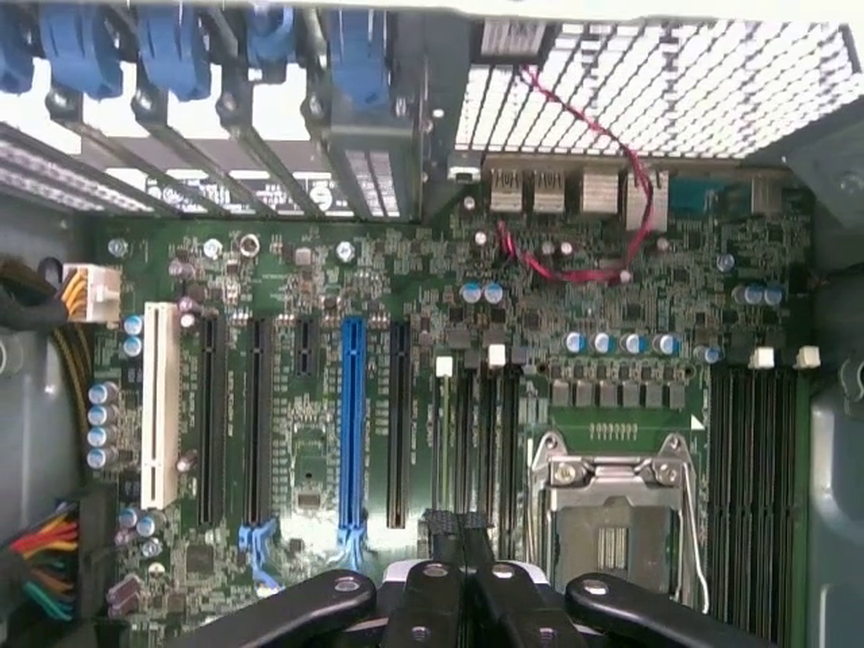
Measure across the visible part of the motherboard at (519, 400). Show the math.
Physical size ≈ 30.9 cm
Opposite edges: (100, 428), (796, 383)
Size in pixels = √((796 - 100)² + (428 - 383)²) = 697 px
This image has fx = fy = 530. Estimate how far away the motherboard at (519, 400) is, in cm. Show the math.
Depth = focal length · physical size / size in pixels = 530 · 30.9 / 697 = 23.5 cm
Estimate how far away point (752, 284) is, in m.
0.242
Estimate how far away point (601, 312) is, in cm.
24.0
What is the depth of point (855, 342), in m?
0.221
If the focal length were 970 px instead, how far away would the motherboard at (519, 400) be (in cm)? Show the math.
Depth = focal length · physical size / size in pixels = 970 · 30.9 / 697 = 43.0 cm
